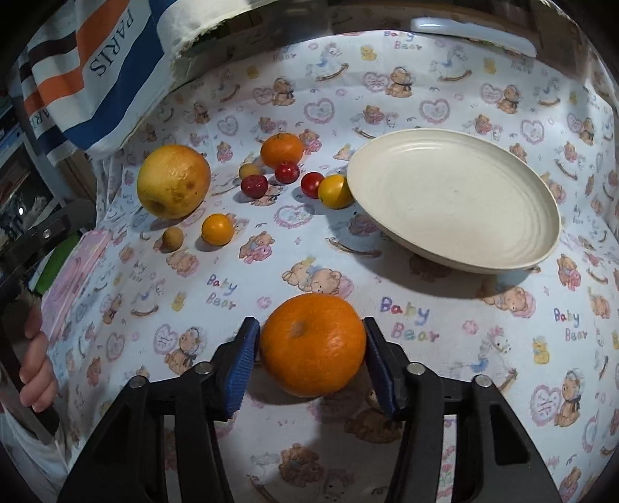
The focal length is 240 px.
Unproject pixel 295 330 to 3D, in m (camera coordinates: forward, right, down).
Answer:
(0.097, -0.006, 0.029)

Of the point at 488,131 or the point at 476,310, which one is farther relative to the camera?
the point at 488,131

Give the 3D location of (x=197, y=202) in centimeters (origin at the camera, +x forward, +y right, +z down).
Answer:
(24.2, -12.7, -6.6)

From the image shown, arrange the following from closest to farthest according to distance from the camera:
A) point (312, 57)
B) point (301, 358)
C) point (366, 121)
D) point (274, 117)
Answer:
point (301, 358) < point (312, 57) < point (366, 121) < point (274, 117)

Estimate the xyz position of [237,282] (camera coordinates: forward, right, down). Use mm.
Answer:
(174, -54, 16)

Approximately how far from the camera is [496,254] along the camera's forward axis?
0.429 ft

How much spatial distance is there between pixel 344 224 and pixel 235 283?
0.10 metres

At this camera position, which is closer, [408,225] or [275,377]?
[275,377]

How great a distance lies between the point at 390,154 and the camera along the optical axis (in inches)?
8.46

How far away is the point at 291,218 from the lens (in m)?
0.20

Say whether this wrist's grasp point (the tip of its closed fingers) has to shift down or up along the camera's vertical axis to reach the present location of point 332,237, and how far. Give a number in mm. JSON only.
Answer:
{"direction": "up", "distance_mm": 55}

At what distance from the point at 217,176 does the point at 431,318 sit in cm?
31.4

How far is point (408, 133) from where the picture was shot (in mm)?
219

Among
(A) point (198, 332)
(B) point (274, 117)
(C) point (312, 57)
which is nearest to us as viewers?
(A) point (198, 332)

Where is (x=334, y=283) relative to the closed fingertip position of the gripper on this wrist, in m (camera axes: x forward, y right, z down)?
(0.025, 0.015, -0.022)

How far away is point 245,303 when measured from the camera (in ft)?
0.53

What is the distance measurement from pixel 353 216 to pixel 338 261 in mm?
47

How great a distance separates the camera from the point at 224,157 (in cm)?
31.6

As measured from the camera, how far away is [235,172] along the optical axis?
0.30 metres

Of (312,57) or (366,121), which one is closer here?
(312,57)

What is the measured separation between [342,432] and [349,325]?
0.196 ft

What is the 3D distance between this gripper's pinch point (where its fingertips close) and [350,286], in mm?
39

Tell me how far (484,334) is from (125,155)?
24.06 inches

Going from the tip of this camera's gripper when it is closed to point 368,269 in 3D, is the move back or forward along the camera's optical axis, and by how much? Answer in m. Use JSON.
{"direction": "forward", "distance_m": 0.026}

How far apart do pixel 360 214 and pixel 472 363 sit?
0.461 feet

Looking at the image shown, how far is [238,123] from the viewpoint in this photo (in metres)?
0.27

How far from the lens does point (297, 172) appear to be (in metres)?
0.24
